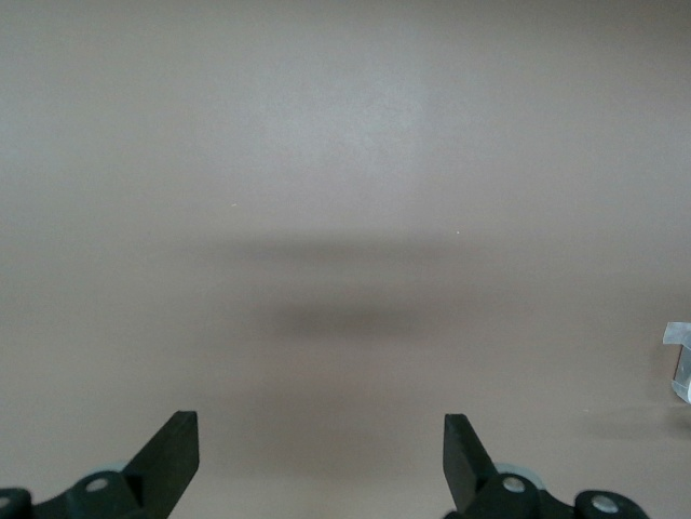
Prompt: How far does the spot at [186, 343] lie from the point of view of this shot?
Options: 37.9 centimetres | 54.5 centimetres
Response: 54.5 centimetres

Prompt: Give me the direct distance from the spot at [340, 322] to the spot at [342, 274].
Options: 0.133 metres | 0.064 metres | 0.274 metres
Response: 0.064 metres

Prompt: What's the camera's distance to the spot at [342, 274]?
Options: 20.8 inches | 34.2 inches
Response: 20.8 inches

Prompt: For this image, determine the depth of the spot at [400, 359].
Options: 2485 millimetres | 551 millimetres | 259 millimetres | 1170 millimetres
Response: 551 millimetres

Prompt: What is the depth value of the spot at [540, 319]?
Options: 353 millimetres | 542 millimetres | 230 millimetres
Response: 542 millimetres

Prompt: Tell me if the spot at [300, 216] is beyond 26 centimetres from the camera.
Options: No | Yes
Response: Yes

